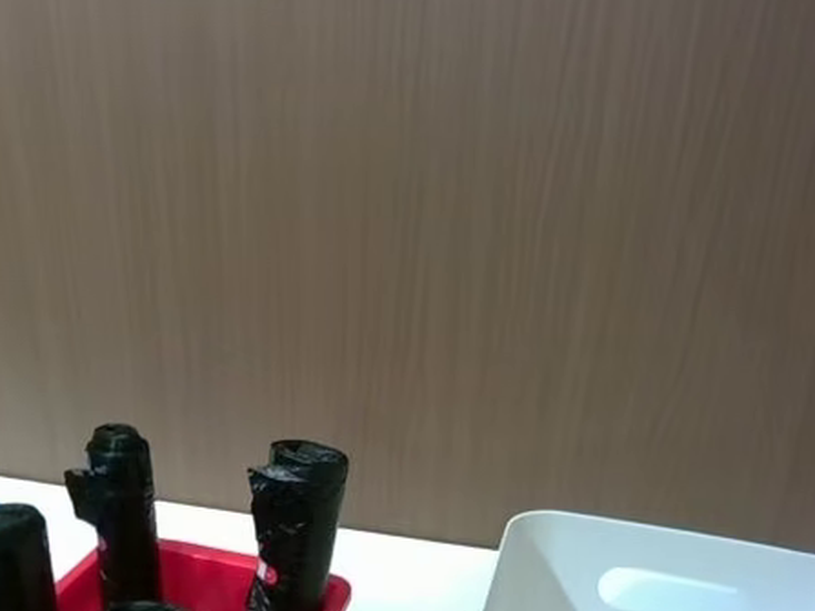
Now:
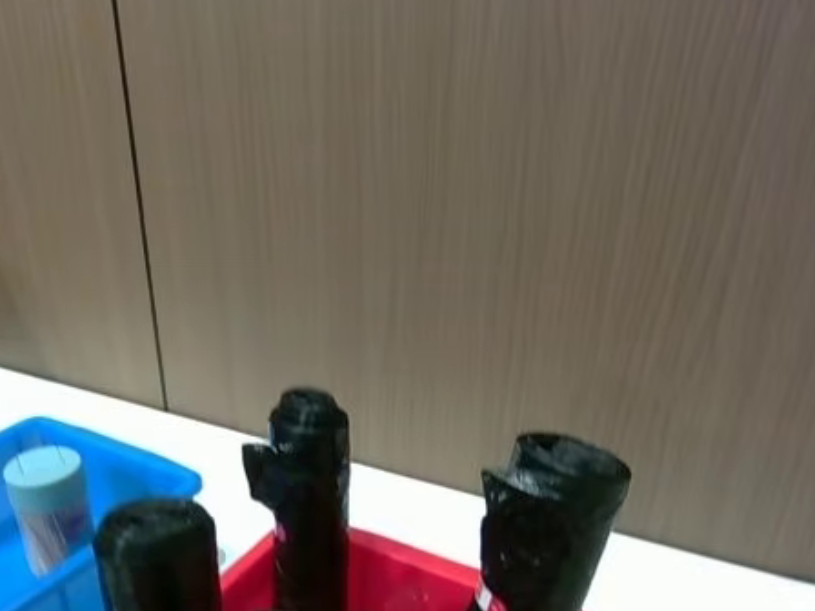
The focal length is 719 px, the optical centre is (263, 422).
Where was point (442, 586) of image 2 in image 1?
[235, 573]
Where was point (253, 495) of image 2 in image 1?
[78, 514]
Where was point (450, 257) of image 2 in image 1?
[228, 322]
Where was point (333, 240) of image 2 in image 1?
[134, 312]
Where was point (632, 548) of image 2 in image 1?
[390, 542]
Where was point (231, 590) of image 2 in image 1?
[65, 594]
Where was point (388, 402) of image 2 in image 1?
[191, 445]
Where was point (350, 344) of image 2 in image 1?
[155, 398]
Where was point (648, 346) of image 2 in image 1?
[380, 382]
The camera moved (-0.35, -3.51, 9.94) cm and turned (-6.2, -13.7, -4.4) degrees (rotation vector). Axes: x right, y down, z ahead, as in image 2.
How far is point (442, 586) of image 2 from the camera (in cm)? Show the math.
Match in image 1: (235, 573)
Lens distortion: small
Without the rotation = (235, 573) rotated by (6.2, 13.7, 4.4) degrees = (399, 499)
Shift in y = 499 - 586 = -87 px
Pixels from centre = 499 - 422 = 77 px
Depth = (focal length · move down - pixels from centre · move ahead) / shift = (719 · (-3.51) - 77 · 9.94) / (-87) = (-2523.69 - 765.38) / (-87) = -3289.07 / (-87) = 37.8 cm
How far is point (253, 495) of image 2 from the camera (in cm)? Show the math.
Match in image 1: (78, 514)
Lens distortion: small
Without the rotation = (78, 514) rotated by (6.2, 13.7, 4.4) degrees = (251, 426)
Shift in y = 426 - 495 = -69 px
Pixels from centre = 426 - 422 = 4 px
Depth = (focal length · move down - pixels from centre · move ahead) / shift = (719 · (-3.51) - 4 · 9.94) / (-69) = (-2523.69 - 39.76) / (-69) = -2563.45 / (-69) = 37.2 cm
